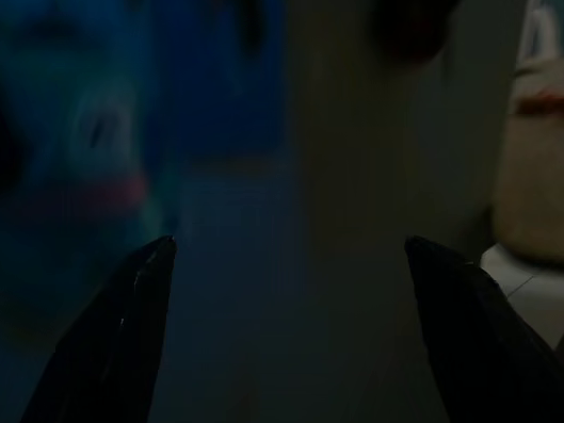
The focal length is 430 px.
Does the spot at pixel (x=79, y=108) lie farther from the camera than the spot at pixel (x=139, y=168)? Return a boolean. false
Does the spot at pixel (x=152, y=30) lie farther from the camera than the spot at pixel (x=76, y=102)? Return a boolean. true
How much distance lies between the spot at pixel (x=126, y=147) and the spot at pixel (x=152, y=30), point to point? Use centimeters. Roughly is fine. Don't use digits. six centimetres
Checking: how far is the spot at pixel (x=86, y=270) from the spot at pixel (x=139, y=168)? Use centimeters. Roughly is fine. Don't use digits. five centimetres
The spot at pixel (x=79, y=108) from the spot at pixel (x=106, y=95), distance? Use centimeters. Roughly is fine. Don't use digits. one centimetre
